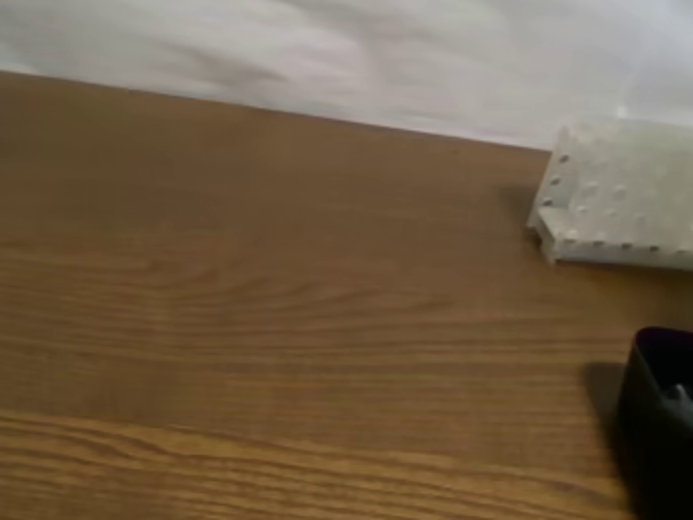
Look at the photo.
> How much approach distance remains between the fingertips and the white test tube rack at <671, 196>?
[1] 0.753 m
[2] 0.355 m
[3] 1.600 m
[2] 0.355 m
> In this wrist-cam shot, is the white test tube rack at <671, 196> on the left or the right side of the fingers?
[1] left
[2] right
[2] right
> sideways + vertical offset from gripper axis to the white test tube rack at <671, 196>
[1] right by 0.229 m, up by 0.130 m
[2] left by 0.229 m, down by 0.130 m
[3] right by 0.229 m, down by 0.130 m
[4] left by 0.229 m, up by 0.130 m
[3] right by 0.229 m, down by 0.130 m
